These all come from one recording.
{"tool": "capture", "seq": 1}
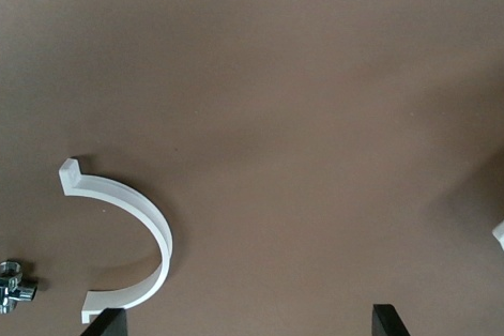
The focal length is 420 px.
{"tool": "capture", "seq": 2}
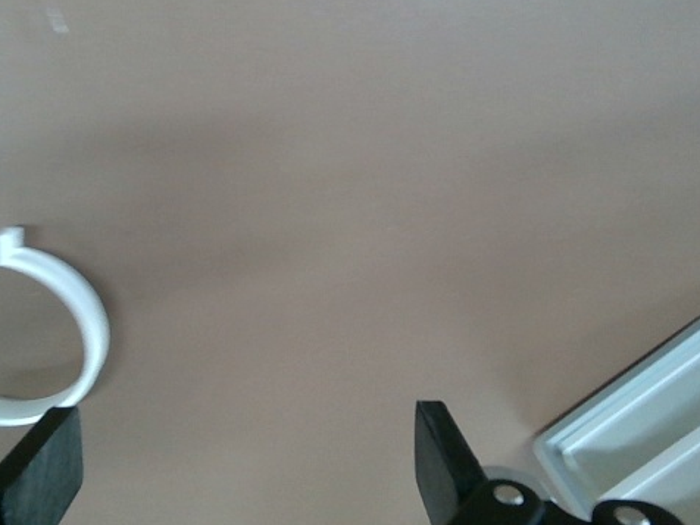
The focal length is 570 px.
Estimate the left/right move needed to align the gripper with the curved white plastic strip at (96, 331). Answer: 6 inches left, approximately.
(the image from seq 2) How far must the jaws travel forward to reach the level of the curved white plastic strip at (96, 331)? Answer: 12 inches.
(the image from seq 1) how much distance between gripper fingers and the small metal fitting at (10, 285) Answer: About 15 inches straight-line.
